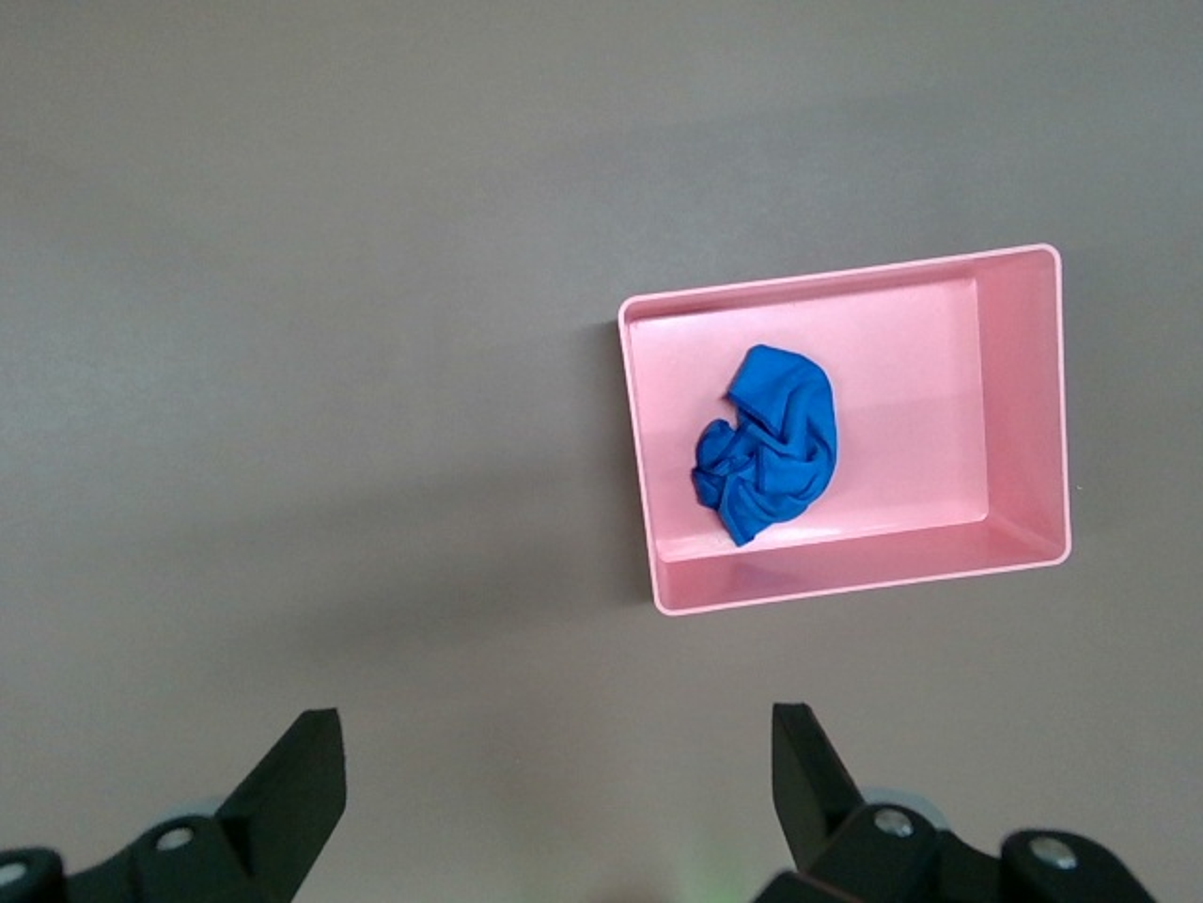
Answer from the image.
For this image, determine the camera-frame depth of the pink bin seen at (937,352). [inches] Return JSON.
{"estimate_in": 24.5}
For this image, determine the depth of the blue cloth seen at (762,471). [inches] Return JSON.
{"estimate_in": 23.6}
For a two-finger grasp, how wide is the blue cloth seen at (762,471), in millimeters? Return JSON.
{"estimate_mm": 107}
